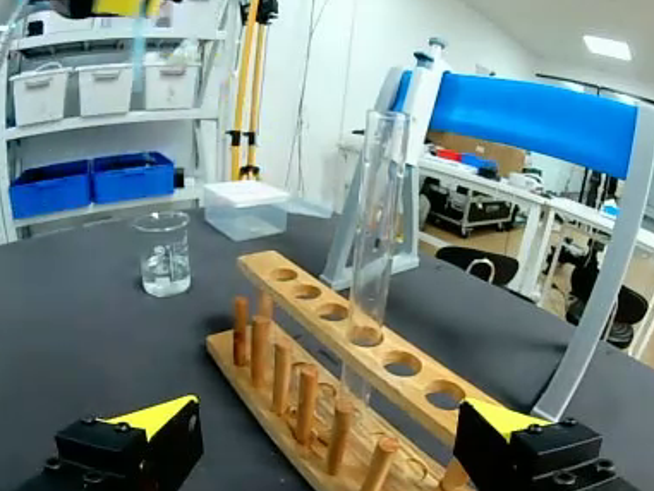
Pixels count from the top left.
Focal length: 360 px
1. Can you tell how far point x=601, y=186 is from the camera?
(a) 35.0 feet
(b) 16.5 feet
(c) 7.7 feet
c
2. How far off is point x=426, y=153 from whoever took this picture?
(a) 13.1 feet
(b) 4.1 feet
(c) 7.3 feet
c
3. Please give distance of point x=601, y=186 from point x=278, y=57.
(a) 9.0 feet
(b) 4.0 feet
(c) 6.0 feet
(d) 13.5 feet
a
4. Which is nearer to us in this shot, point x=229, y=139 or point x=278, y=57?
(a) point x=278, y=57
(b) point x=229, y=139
b
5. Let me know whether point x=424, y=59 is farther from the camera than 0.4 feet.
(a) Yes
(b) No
a
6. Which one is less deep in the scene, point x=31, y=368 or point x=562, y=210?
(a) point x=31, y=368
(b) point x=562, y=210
a
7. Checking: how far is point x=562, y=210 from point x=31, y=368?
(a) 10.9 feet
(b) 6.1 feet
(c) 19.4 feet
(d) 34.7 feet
b
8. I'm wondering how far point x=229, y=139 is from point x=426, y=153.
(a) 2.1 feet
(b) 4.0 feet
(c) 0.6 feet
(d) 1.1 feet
b
